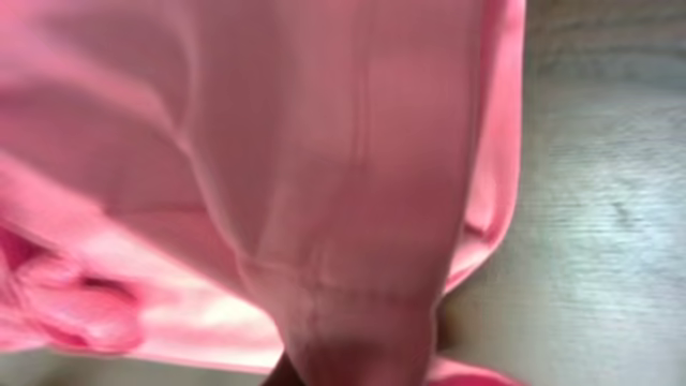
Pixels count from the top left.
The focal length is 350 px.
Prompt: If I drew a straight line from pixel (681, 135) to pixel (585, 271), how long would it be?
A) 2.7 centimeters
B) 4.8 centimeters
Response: B)

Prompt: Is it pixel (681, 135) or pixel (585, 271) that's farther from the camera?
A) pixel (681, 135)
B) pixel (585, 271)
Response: B)

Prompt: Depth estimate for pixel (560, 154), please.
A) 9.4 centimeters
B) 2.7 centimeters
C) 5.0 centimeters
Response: A)

